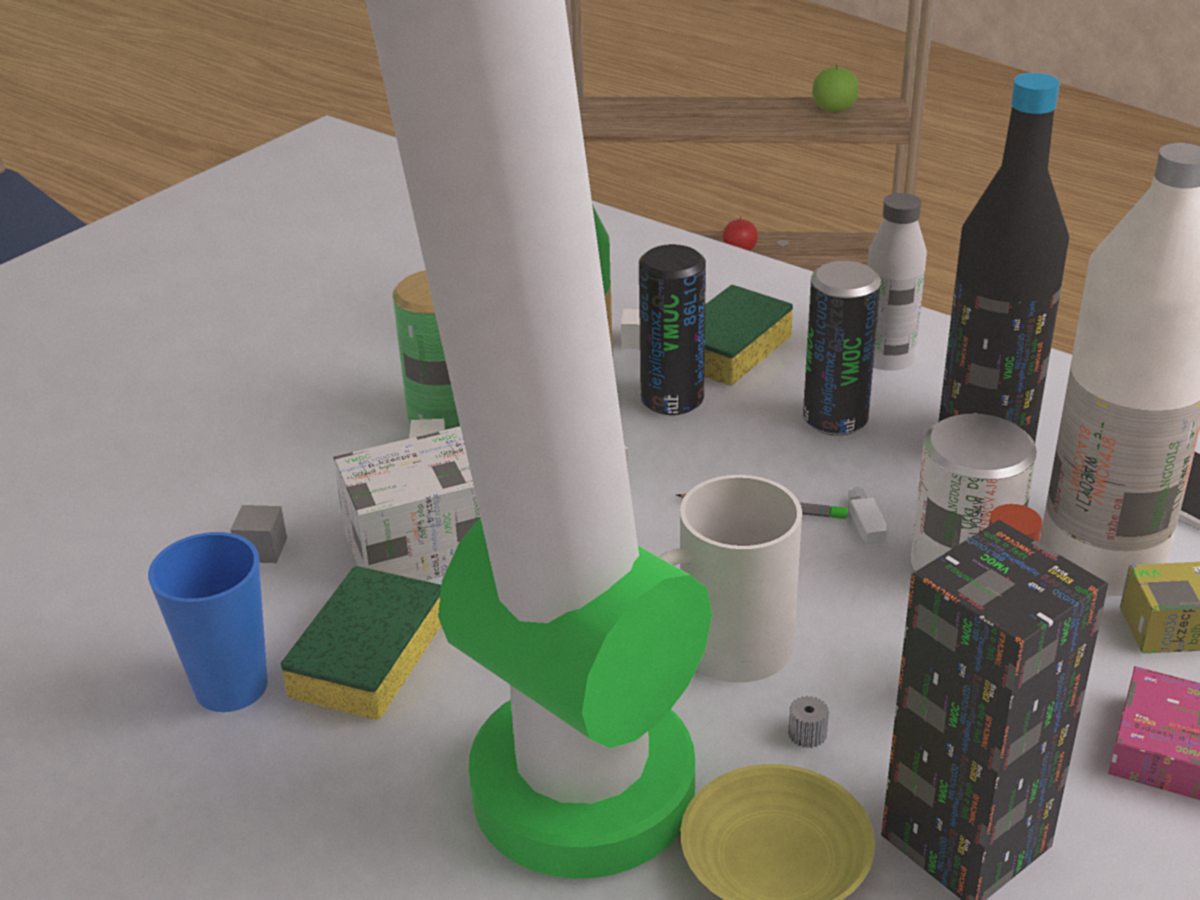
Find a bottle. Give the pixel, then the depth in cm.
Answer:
(1009, 274), 108.7 cm

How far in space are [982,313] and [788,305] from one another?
0.821ft

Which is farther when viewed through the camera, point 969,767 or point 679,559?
point 679,559

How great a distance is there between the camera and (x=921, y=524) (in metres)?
1.06

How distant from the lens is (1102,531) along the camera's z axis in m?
1.04

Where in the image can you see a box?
(988, 707)

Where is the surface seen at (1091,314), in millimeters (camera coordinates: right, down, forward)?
(311, -86, 971)

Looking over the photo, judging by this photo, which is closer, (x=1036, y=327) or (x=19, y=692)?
(x=19, y=692)

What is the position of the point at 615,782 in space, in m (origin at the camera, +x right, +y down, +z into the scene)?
(0.009, 0.190, 0.876)

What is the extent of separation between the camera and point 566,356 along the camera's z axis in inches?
27.19

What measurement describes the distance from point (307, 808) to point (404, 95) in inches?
19.18

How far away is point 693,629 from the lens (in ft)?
2.75

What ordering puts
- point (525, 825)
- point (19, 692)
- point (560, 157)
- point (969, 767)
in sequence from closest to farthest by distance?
point (560, 157)
point (969, 767)
point (525, 825)
point (19, 692)

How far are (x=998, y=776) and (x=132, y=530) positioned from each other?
67.4cm

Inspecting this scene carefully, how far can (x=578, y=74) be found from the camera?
2.74 metres

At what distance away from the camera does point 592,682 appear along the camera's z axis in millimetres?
781

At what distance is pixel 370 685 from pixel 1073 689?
42.6 centimetres

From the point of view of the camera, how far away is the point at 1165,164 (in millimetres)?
916

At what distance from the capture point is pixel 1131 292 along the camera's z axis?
3.076 feet
